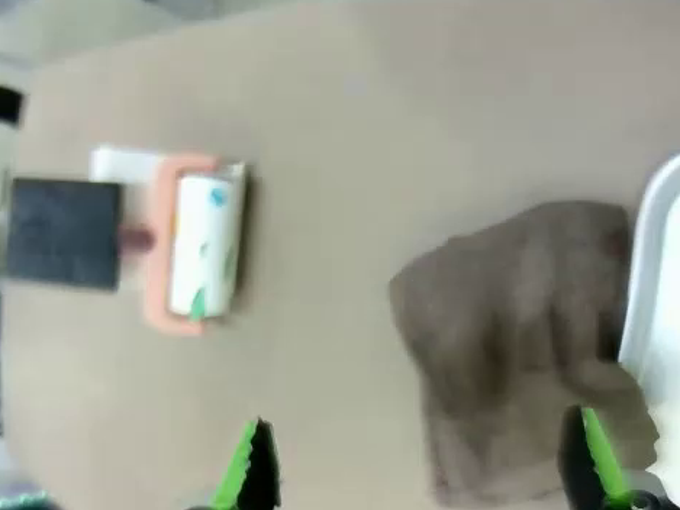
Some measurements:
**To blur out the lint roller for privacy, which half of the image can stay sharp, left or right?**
right

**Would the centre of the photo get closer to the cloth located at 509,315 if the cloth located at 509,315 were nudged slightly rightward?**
no

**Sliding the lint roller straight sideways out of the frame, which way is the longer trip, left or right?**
right

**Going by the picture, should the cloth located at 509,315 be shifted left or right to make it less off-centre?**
left

